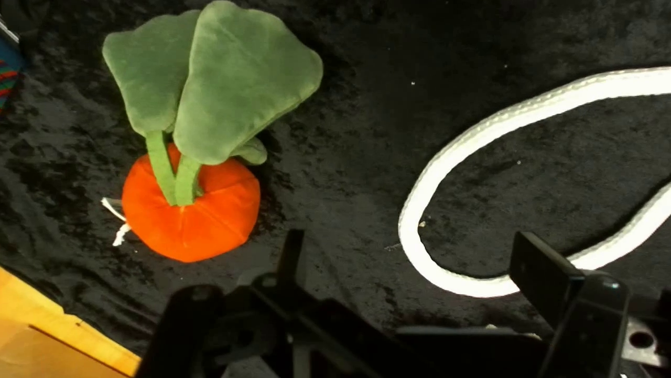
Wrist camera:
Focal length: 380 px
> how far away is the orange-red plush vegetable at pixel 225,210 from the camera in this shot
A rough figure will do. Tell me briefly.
The z-distance from the camera to the orange-red plush vegetable at pixel 225,210 is 0.22 m.
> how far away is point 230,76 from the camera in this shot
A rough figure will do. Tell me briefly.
The z-distance from the camera to point 230,76 is 0.18 m.
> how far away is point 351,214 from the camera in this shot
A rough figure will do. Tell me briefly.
The z-distance from the camera to point 351,214 is 0.28 m.
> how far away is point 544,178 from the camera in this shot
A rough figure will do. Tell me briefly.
The z-distance from the camera to point 544,178 is 0.25 m.
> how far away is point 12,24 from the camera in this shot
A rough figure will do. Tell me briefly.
The z-distance from the camera to point 12,24 is 0.24 m.
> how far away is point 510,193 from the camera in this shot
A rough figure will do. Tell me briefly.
The z-distance from the camera to point 510,193 is 0.25 m.
